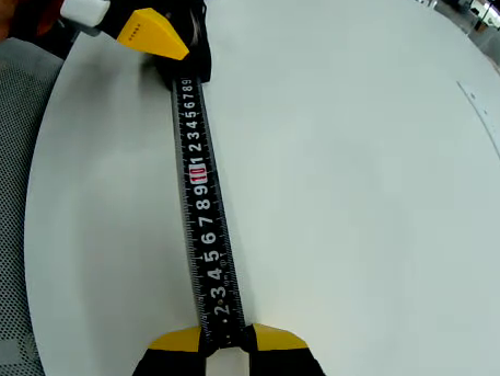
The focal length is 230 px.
1. Ignore everything else; how wide is the black plastic tape measure? Give it in centimeters. Tell me briefly.
The span of the black plastic tape measure from edge to edge is 2.3cm.
